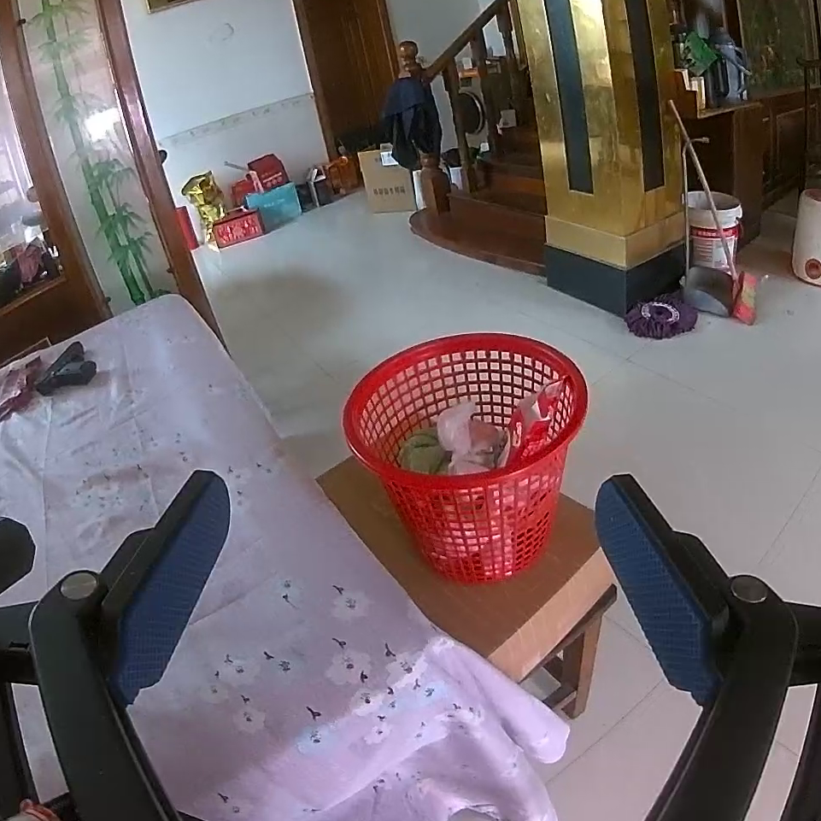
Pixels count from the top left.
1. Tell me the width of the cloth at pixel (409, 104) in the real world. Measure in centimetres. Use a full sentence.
The width of the cloth at pixel (409, 104) is 33.6 cm.
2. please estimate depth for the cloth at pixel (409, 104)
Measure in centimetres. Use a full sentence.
The cloth at pixel (409, 104) appears at a camera distance of 286.9 cm.
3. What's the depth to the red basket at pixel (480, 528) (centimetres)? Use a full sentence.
From the lens, the red basket at pixel (480, 528) is about 41.5 cm away.
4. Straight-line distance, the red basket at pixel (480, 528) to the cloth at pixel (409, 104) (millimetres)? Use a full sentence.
The direct distance between the red basket at pixel (480, 528) and the cloth at pixel (409, 104) works out to 2878 mm.
